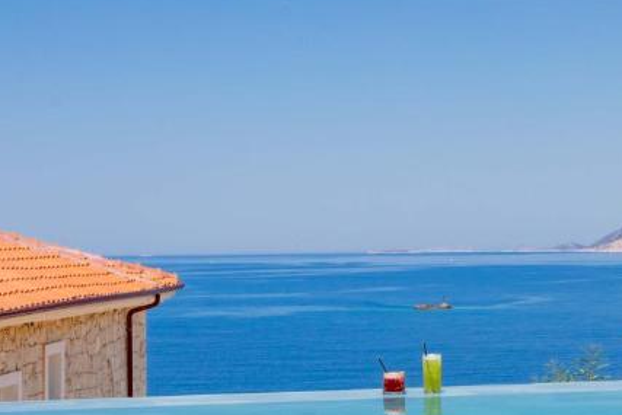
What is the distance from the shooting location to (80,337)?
15044mm

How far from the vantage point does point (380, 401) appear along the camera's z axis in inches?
336

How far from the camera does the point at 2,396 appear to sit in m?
12.7

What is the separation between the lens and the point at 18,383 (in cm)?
1300

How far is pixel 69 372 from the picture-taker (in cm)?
1464

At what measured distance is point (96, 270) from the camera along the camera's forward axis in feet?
55.1
